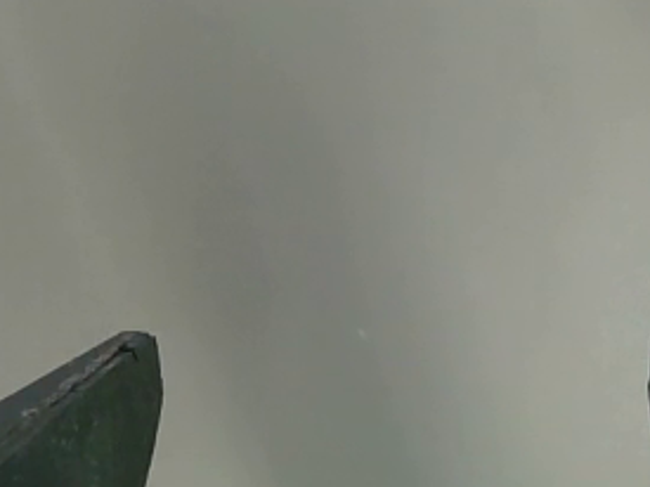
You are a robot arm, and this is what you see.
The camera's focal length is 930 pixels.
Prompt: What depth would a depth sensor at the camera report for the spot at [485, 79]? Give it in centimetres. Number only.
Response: 35.0

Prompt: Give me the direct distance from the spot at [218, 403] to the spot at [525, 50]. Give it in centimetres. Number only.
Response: 18.6

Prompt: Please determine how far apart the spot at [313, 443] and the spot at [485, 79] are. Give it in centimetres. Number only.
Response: 16.1

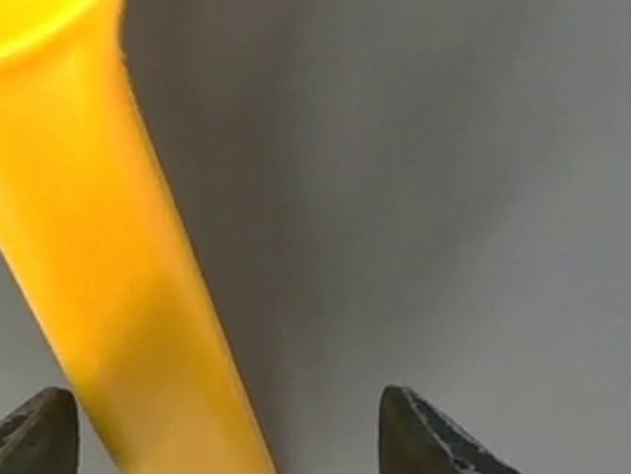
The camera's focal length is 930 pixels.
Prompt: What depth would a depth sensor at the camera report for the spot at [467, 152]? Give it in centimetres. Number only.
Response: 16.0

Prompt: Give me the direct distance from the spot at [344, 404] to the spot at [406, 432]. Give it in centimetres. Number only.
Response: 4.5

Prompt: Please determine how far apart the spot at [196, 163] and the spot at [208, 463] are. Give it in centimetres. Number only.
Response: 4.8

